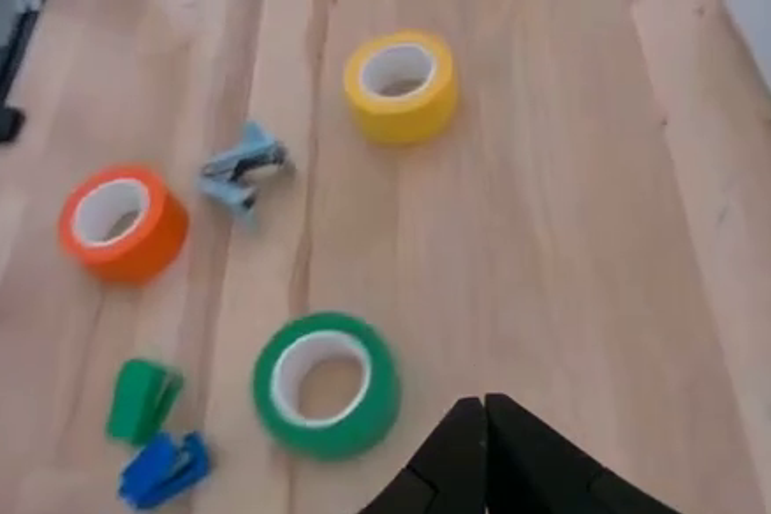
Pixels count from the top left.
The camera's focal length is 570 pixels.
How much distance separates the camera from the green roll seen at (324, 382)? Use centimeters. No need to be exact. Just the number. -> 27
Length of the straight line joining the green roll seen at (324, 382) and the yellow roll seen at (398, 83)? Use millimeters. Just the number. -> 183
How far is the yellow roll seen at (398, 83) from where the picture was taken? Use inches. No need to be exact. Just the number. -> 13
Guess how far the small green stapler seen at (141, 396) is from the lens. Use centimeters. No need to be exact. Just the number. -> 26
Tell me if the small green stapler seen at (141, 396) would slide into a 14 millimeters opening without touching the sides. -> No
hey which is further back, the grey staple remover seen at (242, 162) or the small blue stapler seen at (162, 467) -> grey staple remover
